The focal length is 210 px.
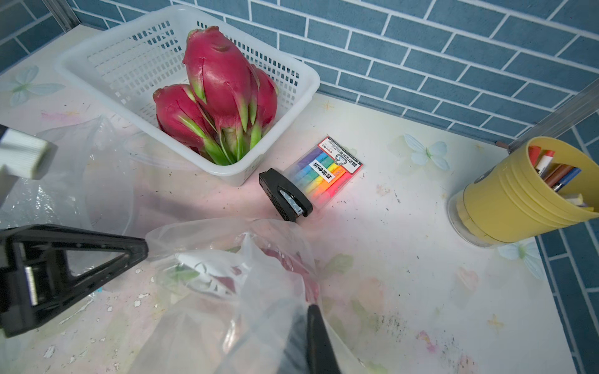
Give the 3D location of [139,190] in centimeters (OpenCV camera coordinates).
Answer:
(-27.5, -0.6, 35.4)

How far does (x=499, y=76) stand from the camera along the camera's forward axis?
0.413m

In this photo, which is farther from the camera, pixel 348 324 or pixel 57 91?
pixel 57 91

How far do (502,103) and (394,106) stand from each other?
21.3 centimetres

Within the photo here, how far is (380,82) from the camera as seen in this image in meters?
0.498

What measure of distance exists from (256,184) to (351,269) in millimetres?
213

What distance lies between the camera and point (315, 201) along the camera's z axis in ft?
1.229

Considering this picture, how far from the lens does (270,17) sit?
1.517ft

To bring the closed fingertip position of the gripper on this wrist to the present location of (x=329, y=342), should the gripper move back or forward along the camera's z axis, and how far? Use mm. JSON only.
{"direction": "back", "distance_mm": 22}

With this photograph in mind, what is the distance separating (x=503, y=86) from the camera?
1.390ft

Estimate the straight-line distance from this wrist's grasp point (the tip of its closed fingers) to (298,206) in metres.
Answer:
0.258

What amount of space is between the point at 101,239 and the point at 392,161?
1.564ft

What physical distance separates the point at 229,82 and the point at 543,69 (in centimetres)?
55.3

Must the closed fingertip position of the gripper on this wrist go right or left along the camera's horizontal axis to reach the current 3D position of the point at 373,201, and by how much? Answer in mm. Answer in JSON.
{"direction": "right", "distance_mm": 137}

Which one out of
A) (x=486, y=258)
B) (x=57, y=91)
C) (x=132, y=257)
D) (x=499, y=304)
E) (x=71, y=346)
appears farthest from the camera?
(x=57, y=91)

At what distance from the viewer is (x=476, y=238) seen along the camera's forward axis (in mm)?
365

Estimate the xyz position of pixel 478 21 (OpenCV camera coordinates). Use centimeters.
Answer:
(30.5, -28.0, 36.4)

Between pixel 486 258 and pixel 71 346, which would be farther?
pixel 486 258

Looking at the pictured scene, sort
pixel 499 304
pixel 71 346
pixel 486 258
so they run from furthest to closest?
pixel 486 258
pixel 499 304
pixel 71 346

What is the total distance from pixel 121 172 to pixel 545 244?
793 mm

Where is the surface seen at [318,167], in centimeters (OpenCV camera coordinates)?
(3.1, -4.8, 40.7)

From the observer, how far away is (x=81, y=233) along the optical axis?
171 mm

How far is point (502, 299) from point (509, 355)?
0.245 ft

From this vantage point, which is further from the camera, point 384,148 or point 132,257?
point 384,148

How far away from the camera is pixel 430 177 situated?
455 mm

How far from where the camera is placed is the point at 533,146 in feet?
1.031

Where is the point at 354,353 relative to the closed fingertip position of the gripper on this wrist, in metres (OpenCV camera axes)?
(0.070, 0.152, 0.193)
